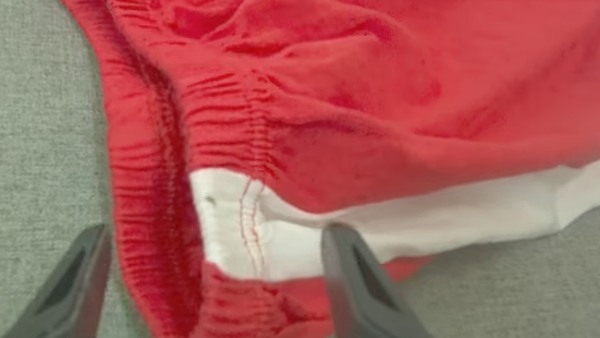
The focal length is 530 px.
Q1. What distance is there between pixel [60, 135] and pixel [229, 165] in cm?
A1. Roughly 6.6cm in a straight line.

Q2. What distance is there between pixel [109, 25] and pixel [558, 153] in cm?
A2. Roughly 15.5cm in a straight line.

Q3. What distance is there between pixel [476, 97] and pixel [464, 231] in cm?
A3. Roughly 5.1cm in a straight line.

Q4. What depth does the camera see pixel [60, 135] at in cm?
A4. It's roughly 15.1cm from the lens.

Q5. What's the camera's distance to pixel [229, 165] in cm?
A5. It's about 11.8cm away.

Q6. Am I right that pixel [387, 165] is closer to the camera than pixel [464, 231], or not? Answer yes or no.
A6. yes

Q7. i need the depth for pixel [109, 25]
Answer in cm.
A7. It's roughly 17.6cm from the lens.

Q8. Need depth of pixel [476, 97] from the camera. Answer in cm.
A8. About 19.4cm from the camera.

